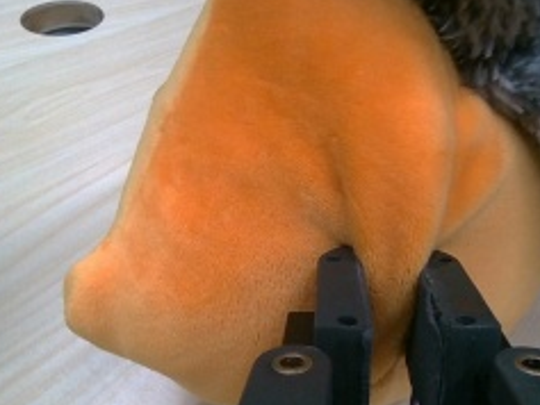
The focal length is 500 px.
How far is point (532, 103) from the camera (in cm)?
11.3
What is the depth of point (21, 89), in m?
0.268
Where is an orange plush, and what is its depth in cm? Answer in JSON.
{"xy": [322, 144], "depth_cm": 9.7}
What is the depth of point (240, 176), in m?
0.100
